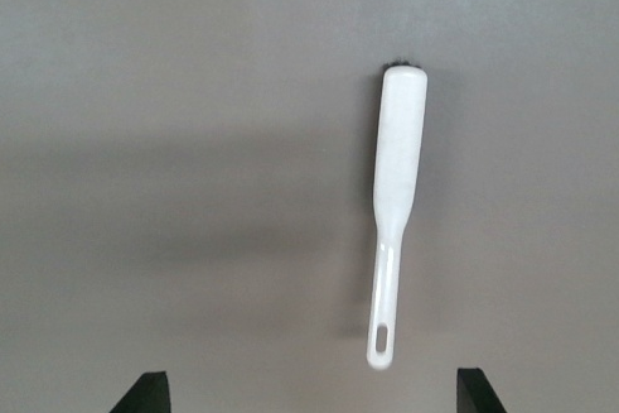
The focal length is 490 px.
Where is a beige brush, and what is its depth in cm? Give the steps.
Pixel: (396, 185)
Edges: (376, 369), (406, 66)
Apparent span = sqrt((406 - 376)^2 + (369 - 66)^2) = 304 px
Physical span ≈ 29.5 cm
Depth = focal length * physical span / apparent span = 490 * 29.5 / 304 = 47.5 cm
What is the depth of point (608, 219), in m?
0.509
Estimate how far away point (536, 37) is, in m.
0.459
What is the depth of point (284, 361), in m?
0.565
